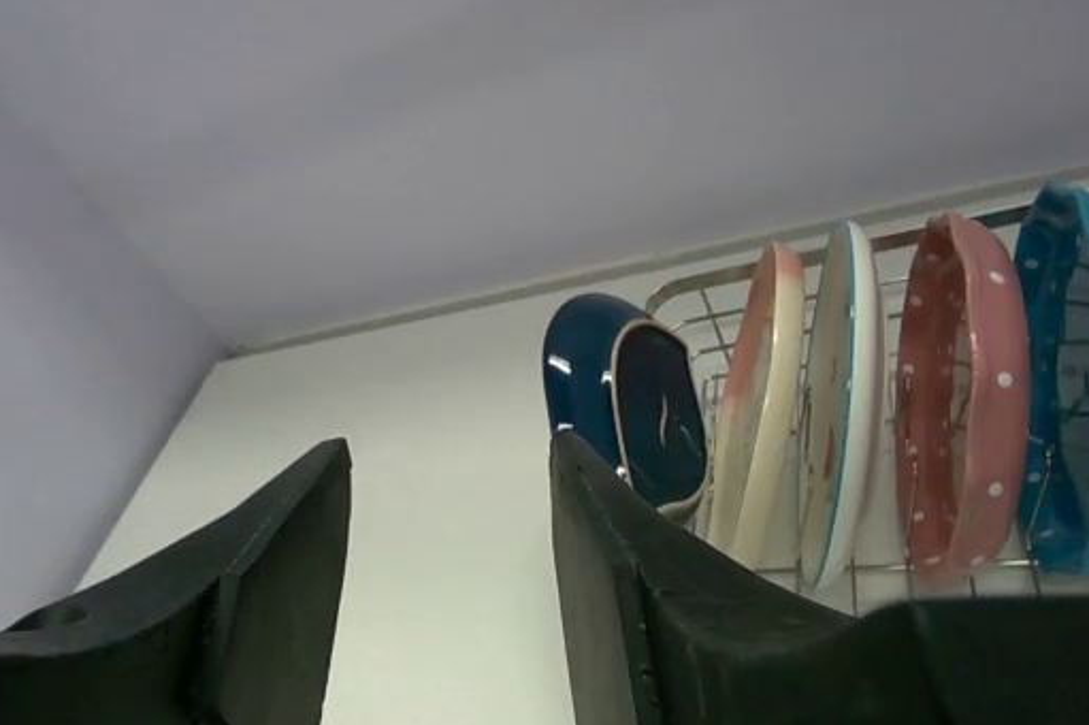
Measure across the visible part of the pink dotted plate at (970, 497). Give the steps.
Real size ≈ 16.3 cm
Opposite edges: (962, 218), (962, 572)
Size in the image = 572 - 218 = 354 px
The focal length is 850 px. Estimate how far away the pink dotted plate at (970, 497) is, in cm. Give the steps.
Depth = focal length · real size / size in the image = 850 · 16.3 / 354 = 39.1 cm
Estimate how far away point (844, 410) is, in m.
0.37
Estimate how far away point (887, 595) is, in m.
0.49
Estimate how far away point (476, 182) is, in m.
0.85
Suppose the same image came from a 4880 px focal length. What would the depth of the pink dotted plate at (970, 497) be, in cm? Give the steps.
Depth = focal length · real size / size in the image = 4880 · 16.3 / 354 = 224.7 cm
